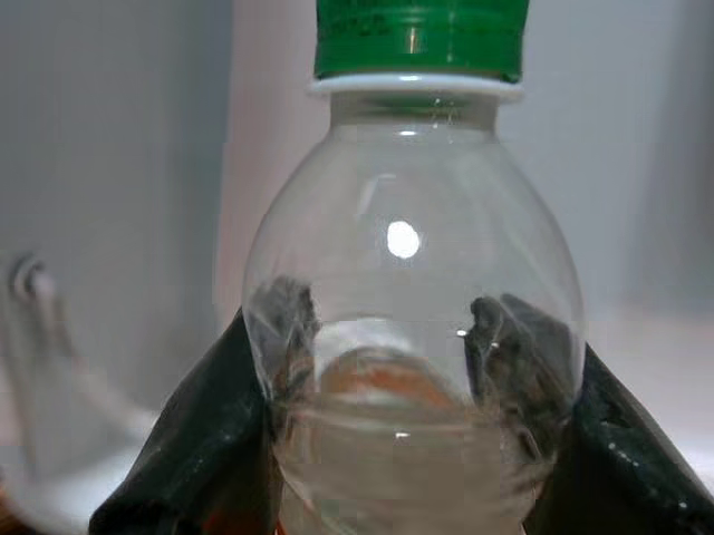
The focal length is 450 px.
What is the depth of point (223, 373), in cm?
6.6
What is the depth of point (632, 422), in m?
0.06
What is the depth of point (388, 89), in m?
0.07
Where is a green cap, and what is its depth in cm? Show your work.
Position in the image: (365, 36)
Opposite edges: (318, 37), (521, 41)
Size in the image = √((521 − 318)² + (41 − 37)²) = 203 px
Actual size ≈ 2.7 cm
Depth = focal length × actual size / size in the image = 450 × 2.7 / 203 = 6.0 cm
